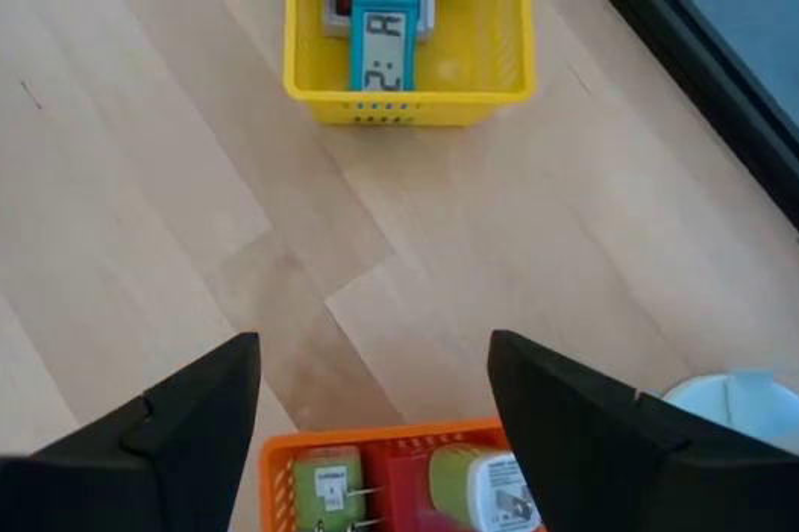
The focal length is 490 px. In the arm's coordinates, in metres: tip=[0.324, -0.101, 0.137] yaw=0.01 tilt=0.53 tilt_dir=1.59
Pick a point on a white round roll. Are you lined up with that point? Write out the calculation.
White round roll: pixel (748, 408)
Going straight down, the gripper lands at: (358, 354)
Gap right in the picture ≈ 0.192 m
Gap up in the picture ≈ -0.027 m
Picture right, in the arm's axes = (cos(yaw), sin(yaw)) = (cos(0.01), sin(0.01)) = (1.000, 0.010)
Picture up, in the arm's axes = (-sin(yaw), cos(yaw)) = (-0.010, 1.000)
Move = gap right · picture right + gap up · picture up = 0.192 · (1.000, 0.010) + (-0.027) · (-0.010, 1.000) = (0.192, -0.025) m
Target = tip + move = (0.324, -0.101) + (0.192, -0.025) = (0.516, -0.126) m
Distance to move = √(0.192² + (-0.025)²) = 0.194 m
Lined up (within 0.02 m)? 0.194 ≥ 0.02, so no
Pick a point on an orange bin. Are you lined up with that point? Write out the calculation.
Orange bin: pixel (305, 444)
Going straight down, the gripper lands at: (358, 354)
Gap right in the picture ≈ -0.023 m
Gap up in the picture ≈ -0.036 m
Picture right, in the arm's axes = (cos(yaw), sin(yaw)) = (cos(0.01), sin(0.01)) = (1.000, 0.010)
Picture up, in the arm's axes = (-sin(yaw), cos(yaw)) = (-0.010, 1.000)
Move = gap right · picture right + gap up · picture up = -0.023 · (1.000, 0.010) + (-0.036) · (-0.010, 1.000) = (-0.023, -0.036) m
Target = tip + move = (0.324, -0.101) + (-0.023, -0.036) = (0.301, -0.137) m
Distance to move = √((-0.023)² + (-0.036)²) = 0.043 m
Lined up (within 0.02 m)? 0.043 ≥ 0.02, so no
